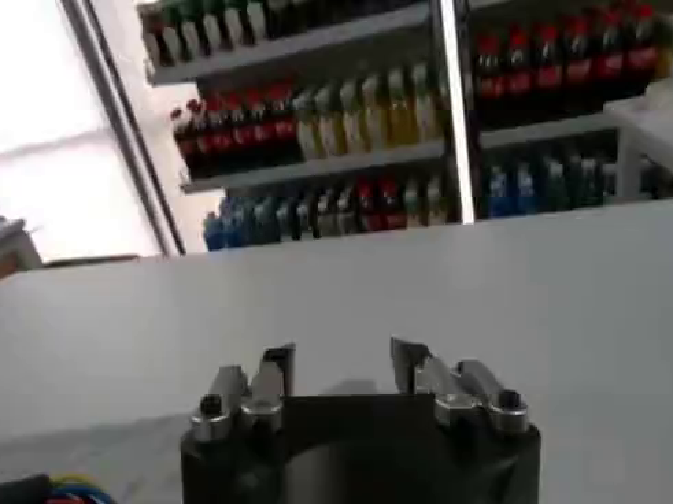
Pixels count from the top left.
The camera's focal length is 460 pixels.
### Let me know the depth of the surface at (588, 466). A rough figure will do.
I'd estimate 28 centimetres.

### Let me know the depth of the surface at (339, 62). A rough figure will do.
I'd estimate 160 centimetres.

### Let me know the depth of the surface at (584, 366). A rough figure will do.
I'd estimate 35 centimetres.

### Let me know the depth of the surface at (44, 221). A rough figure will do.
I'd estimate 266 centimetres.

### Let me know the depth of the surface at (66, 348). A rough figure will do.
I'd estimate 56 centimetres.

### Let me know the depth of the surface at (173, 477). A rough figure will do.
I'd estimate 34 centimetres.

